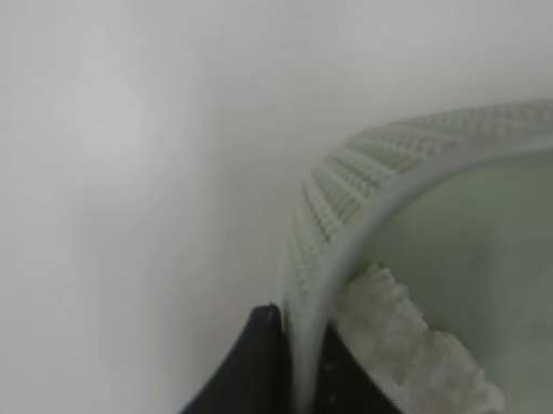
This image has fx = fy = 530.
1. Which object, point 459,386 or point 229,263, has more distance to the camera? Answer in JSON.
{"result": "point 229,263"}
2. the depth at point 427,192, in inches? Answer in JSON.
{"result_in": 7.2}
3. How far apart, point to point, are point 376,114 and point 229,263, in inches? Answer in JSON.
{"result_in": 3.5}
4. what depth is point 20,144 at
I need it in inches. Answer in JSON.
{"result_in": 7.8}
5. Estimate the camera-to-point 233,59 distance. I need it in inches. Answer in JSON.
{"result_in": 8.2}
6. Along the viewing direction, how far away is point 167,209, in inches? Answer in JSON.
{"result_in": 8.5}
